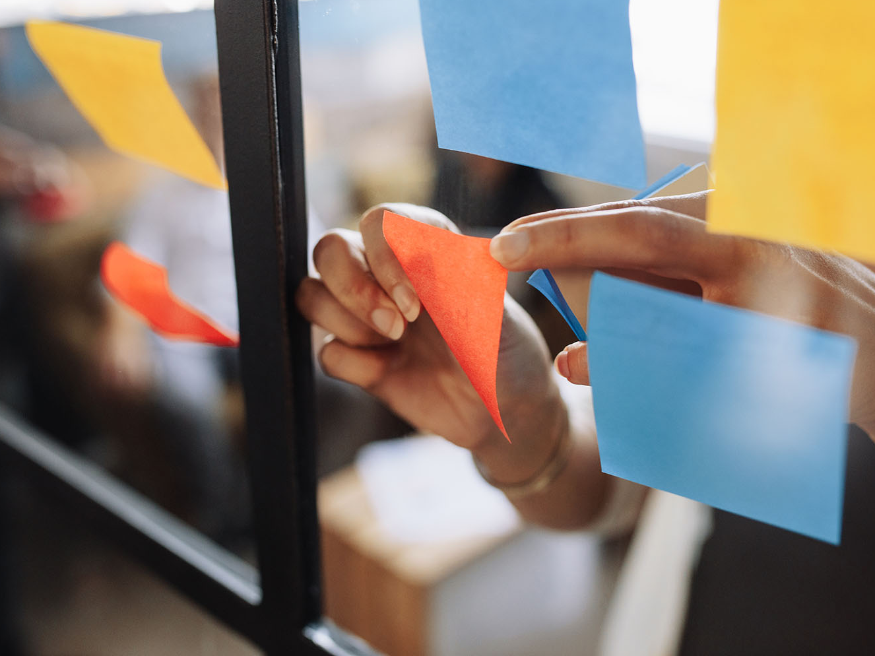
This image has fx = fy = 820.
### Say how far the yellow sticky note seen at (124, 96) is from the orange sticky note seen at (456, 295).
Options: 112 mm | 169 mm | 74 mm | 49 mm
169 mm

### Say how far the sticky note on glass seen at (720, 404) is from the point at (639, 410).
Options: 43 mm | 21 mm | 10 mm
21 mm

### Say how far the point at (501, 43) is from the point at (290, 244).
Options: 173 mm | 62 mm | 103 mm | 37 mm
103 mm

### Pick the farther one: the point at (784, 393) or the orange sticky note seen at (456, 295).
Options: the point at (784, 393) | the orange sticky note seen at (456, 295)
the orange sticky note seen at (456, 295)

